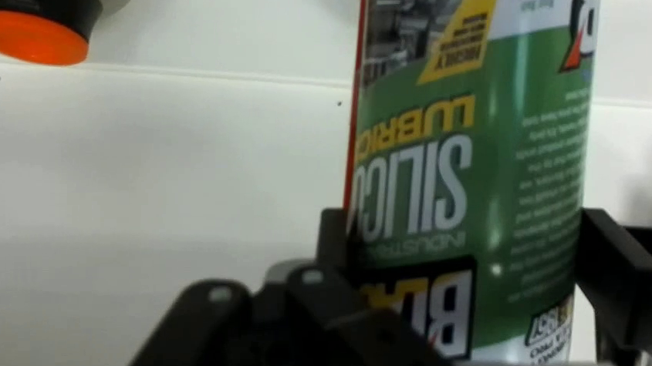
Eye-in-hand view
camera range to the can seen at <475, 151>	5.0 inches
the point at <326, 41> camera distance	25.0 inches
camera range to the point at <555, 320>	5.3 inches
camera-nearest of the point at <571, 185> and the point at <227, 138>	The point at <571, 185>
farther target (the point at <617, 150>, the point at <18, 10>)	The point at <617, 150>
